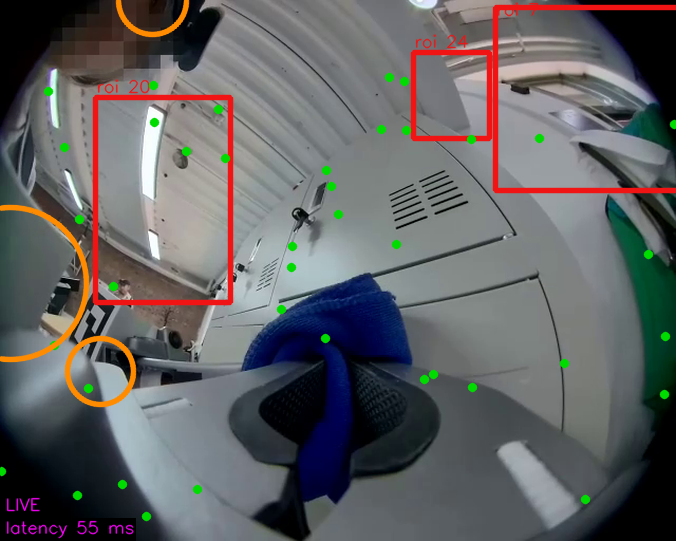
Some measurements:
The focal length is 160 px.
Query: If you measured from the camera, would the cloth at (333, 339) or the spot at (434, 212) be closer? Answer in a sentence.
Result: Measured from the camera, the closer of the cloth at (333, 339) and the spot at (434, 212) is the cloth at (333, 339).
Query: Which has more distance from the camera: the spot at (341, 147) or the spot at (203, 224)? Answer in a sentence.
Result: Of the spot at (203, 224) and the spot at (341, 147), the one farther from the camera is the spot at (203, 224).
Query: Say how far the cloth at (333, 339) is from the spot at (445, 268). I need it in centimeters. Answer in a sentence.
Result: The segment joining the cloth at (333, 339) and the spot at (445, 268) has a length of 8.8 centimeters.
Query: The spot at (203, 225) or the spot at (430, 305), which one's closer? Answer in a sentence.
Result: Of the spot at (203, 225) and the spot at (430, 305), the one nearer the lens is the spot at (430, 305).
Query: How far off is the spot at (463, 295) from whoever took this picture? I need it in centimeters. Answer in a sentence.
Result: Along the camera's viewing axis, the spot at (463, 295) is 8.2 centimeters out.
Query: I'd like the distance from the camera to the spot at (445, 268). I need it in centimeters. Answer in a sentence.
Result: The spot at (445, 268) appears at a camera distance of 9.6 centimeters.
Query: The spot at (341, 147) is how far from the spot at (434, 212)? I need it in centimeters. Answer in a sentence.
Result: The distance separating the spot at (434, 212) and the spot at (341, 147) is roughly 149.9 centimeters.
